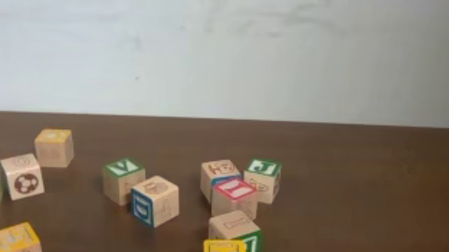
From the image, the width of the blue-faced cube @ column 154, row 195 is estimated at 1.7 in.
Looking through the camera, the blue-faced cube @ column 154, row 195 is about 15.7 in away.
